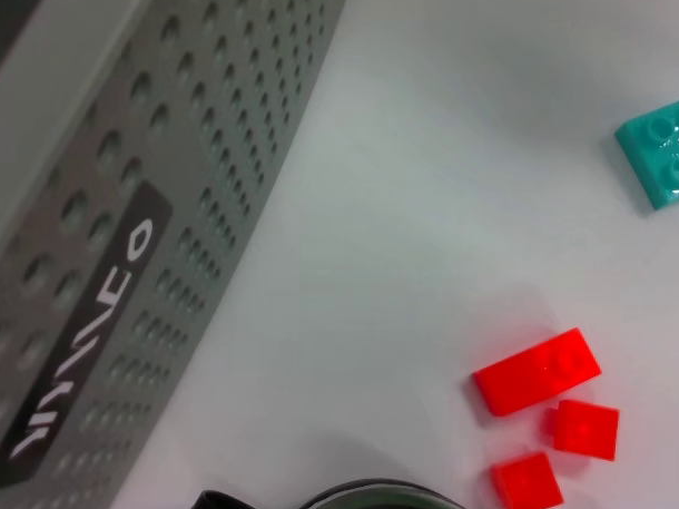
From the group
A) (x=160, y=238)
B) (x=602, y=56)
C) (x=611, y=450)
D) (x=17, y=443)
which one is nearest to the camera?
(x=17, y=443)

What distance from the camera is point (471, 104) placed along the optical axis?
0.245 m

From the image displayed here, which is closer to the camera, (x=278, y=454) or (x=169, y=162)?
(x=169, y=162)

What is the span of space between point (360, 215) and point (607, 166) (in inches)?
3.47

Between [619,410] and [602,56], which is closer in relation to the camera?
[619,410]

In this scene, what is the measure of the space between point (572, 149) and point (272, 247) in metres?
0.111

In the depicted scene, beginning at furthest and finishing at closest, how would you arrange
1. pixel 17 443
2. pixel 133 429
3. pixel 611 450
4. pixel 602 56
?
pixel 602 56 > pixel 611 450 > pixel 133 429 > pixel 17 443

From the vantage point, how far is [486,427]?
0.717 feet

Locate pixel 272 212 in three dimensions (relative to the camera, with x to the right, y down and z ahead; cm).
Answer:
(-2.3, -1.5, 23.4)

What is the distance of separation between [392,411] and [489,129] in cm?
10.4

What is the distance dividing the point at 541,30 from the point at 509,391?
13.3 centimetres

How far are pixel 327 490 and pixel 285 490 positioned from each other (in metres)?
0.013

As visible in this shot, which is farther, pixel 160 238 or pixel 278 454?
pixel 278 454

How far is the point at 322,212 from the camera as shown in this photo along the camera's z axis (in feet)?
0.769

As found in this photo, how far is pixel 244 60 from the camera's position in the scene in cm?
14.3

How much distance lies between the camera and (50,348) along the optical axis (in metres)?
0.108

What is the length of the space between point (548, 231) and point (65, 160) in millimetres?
182

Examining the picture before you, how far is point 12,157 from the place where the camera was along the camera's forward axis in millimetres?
71

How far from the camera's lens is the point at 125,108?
0.322ft

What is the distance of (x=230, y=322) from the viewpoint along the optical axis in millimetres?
225

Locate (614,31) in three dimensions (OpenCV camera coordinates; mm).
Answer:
(101, -82, 253)

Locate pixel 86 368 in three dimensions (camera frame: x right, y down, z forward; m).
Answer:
(-0.047, 0.021, 0.127)

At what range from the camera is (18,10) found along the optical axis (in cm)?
24.7
